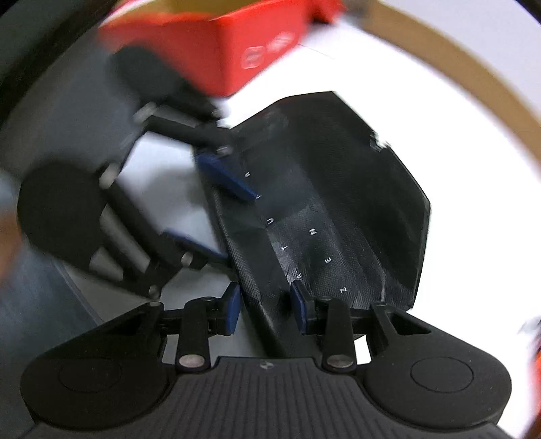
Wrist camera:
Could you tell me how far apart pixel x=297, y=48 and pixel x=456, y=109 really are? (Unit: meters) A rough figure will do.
0.26m

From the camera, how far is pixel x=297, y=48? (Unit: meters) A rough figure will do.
0.29m

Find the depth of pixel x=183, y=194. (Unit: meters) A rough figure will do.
0.18m

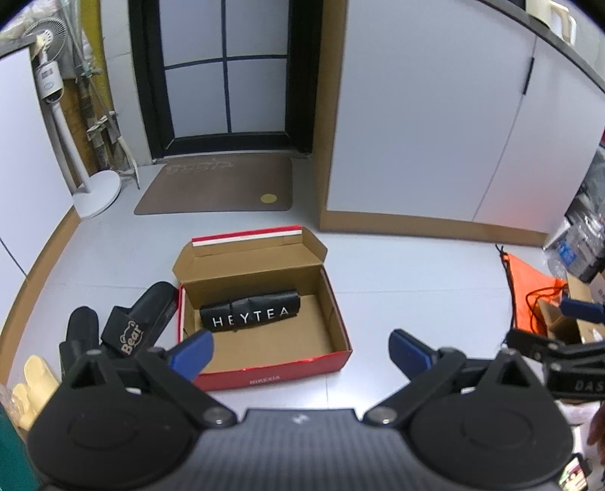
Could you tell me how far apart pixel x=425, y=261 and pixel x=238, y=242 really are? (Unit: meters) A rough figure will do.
0.51m

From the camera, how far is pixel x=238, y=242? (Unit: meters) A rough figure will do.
0.70m

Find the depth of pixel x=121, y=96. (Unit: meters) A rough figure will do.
0.78m

